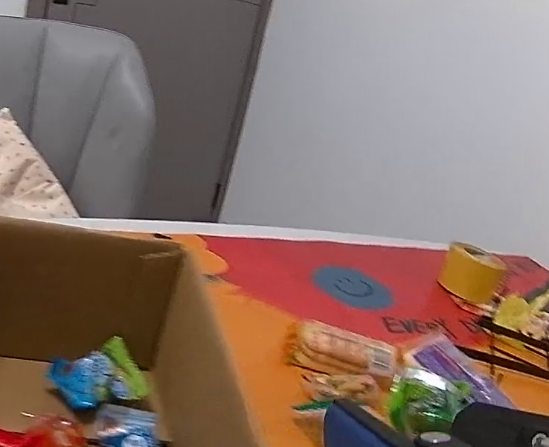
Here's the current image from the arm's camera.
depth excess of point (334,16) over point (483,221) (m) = 0.517
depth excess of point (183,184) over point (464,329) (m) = 1.583
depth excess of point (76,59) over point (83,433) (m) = 0.713
